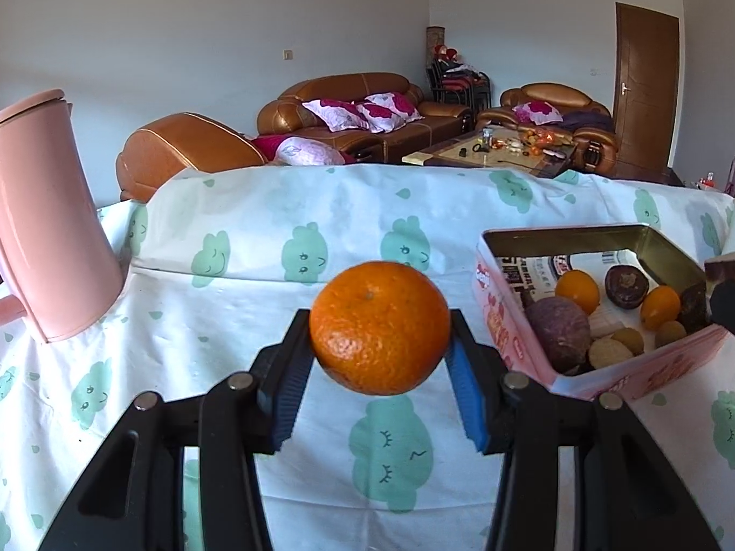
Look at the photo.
### Quick check: width of the tangerine located at (x=380, y=322)?
1.7 inches.

### Camera distance of the pink rectangular fruit tin located at (x=634, y=378)?
5.1 inches.

### Quick one: depth of the tangerine located at (x=380, y=322)?
3.7 inches.

